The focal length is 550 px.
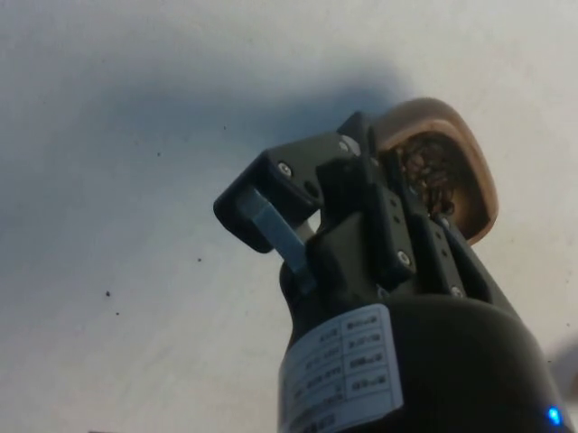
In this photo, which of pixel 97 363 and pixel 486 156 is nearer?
pixel 486 156

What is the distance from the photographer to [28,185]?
0.290 metres

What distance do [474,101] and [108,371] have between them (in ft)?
0.972

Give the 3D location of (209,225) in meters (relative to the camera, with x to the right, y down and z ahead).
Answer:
(-0.048, 0.000, 0.322)

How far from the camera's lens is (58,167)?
11.26 inches

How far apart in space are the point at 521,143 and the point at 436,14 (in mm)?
98

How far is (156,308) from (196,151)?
120 mm

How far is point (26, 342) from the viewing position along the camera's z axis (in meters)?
0.360

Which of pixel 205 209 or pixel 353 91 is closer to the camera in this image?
pixel 353 91

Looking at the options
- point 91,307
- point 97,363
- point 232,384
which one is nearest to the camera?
point 91,307

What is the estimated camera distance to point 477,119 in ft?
0.993

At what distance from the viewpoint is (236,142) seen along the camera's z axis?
0.953ft

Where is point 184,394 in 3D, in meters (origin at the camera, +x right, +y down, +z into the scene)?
(-0.080, 0.127, 0.415)

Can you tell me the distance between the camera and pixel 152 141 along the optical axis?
28.4 cm

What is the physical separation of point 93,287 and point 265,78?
169 mm

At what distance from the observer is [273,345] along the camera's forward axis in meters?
0.394

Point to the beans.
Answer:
(431,177)

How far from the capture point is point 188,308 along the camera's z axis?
0.361 m
